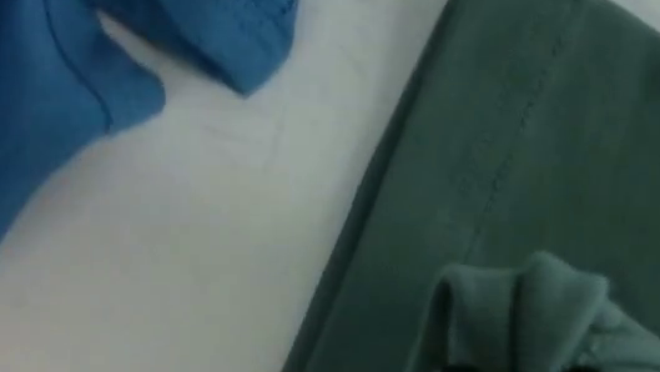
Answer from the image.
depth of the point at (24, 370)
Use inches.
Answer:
8.7 inches
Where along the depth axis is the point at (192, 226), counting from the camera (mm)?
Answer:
223 millimeters
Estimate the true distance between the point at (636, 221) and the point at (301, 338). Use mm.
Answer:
69 millimeters
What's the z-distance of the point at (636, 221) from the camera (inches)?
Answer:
8.4 inches
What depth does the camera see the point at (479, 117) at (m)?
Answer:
0.217 meters
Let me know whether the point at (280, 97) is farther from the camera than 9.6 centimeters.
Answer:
yes
